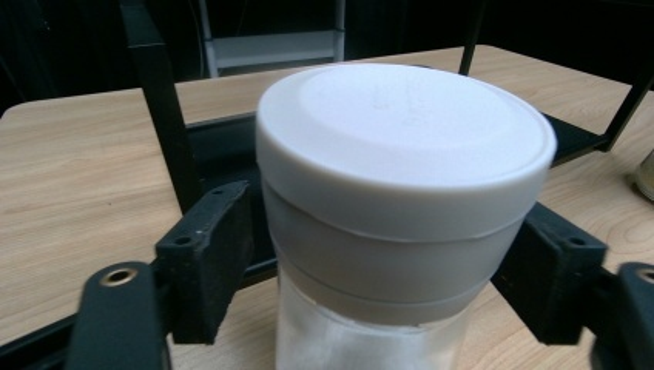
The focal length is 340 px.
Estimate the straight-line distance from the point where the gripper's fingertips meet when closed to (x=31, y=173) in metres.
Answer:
0.268

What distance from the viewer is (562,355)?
15.2 cm

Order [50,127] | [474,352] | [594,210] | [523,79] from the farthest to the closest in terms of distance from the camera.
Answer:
[523,79] > [50,127] > [594,210] > [474,352]

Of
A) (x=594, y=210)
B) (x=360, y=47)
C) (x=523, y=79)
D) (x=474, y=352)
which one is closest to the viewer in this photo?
(x=474, y=352)

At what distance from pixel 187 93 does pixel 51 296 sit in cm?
28.5

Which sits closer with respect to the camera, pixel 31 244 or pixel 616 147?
pixel 31 244

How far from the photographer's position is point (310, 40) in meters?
1.650

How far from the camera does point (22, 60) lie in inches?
44.25

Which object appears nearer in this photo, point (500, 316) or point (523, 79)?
point (500, 316)

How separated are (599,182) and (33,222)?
0.417 meters

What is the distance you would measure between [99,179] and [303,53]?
61.81 inches

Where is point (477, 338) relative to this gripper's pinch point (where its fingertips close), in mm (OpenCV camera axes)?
(62, 65, 45)

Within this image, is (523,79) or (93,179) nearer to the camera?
(93,179)

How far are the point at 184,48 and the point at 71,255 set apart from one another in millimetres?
1793

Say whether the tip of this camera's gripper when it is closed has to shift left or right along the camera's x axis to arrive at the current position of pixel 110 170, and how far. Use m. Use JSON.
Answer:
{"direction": "left", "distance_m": 0.177}

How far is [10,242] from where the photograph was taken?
192 mm

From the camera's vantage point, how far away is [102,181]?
0.804 ft

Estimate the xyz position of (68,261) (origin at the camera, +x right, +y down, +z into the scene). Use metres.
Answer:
(-0.143, 0.042, 0.184)

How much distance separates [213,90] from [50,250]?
0.883ft

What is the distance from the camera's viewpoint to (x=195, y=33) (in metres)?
1.681

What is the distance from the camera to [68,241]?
0.642ft

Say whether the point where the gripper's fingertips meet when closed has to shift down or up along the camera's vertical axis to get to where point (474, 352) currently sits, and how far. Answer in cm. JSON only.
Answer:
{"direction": "down", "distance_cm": 6.9}

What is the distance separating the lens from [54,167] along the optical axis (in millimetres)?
257

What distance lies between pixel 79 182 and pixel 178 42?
1721mm

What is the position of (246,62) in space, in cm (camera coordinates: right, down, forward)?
(-40.3, -61.0, 165.6)

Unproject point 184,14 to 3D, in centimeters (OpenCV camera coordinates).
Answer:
(-70.2, -84.0, 163.4)

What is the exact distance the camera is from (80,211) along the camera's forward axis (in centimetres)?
21.7
